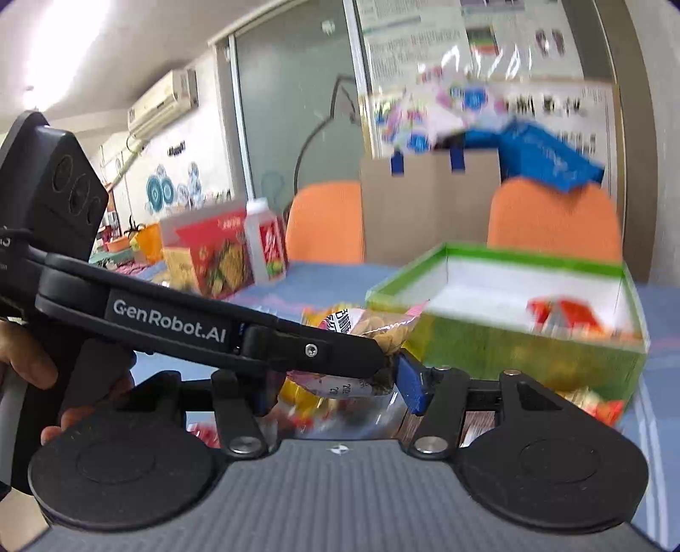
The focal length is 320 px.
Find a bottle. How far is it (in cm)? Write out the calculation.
Location: (263, 229)
Endpoints: (256, 198), (273, 281)
Apparent size = √((273 - 256)² + (281 - 198)²) = 85 px
Actual size ≈ 15.4 cm
Depth = focal length · actual size / apparent size = 320 · 15.4 / 85 = 58.0 cm
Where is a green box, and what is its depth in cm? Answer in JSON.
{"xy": [475, 325], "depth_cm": 23.9}
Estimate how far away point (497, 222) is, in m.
0.667
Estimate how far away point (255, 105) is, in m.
1.342
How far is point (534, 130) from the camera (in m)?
0.746
